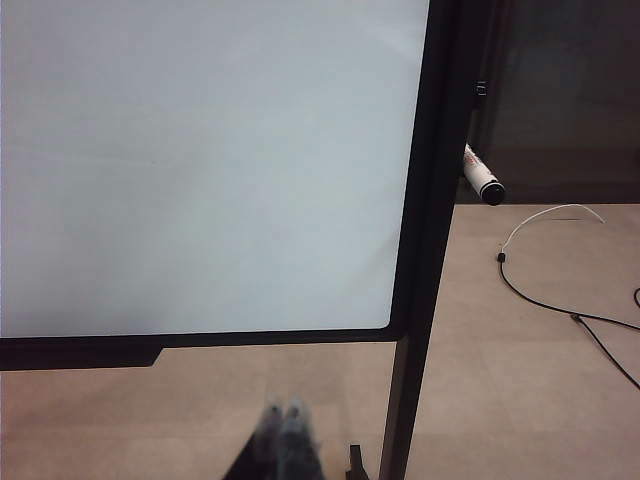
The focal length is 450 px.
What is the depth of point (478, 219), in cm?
207.7
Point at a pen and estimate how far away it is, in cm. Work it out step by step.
Location: (480, 177)
Edges: (470, 185), (489, 169)
Size in the image = √((489 − 470)² + (185 − 169)²) = 25 px
Real size ≈ 1.6 cm
Distance from the camera = focal length × real size / size in the image = 450 × 1.6 / 25 = 28.8 cm
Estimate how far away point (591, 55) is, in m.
1.86
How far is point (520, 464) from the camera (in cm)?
104.8
